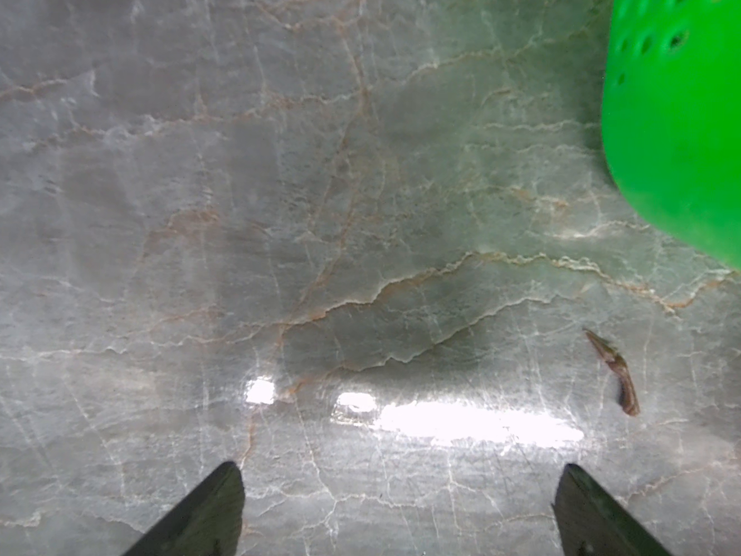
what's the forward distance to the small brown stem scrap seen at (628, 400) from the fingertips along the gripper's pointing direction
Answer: That'd be 3.2 centimeters.
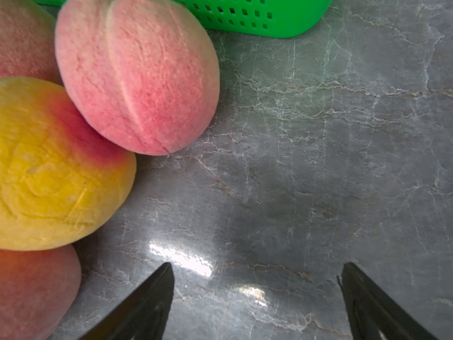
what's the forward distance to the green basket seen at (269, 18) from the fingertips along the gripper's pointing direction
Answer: That'd be 7.8 centimeters.
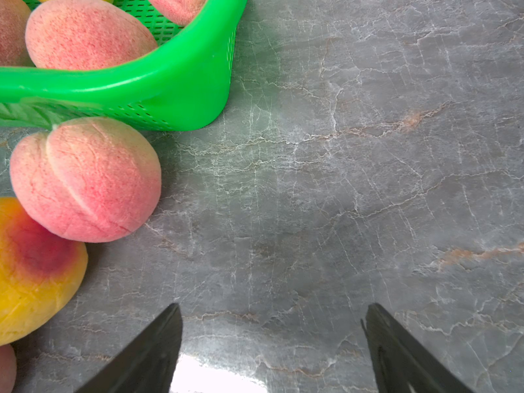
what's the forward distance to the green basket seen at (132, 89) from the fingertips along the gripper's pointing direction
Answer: That'd be 3.7 centimeters.
